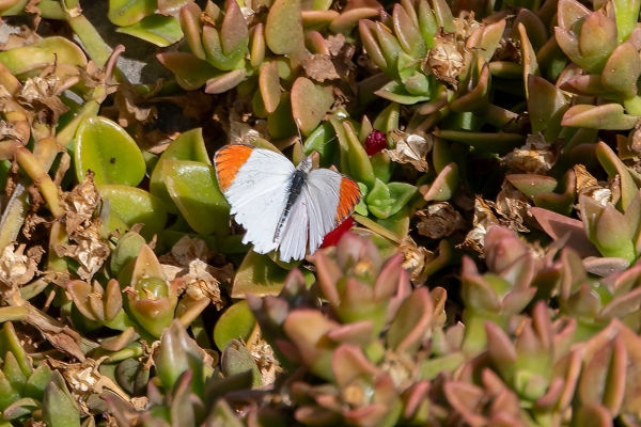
The scene depth at the green succulent leaf at x=178, y=153 is 36 centimeters.
The vector from the red-tinged succulent leaf at x=565, y=231 to the green succulent leaf at x=178, y=153 has a length of 13 centimeters.
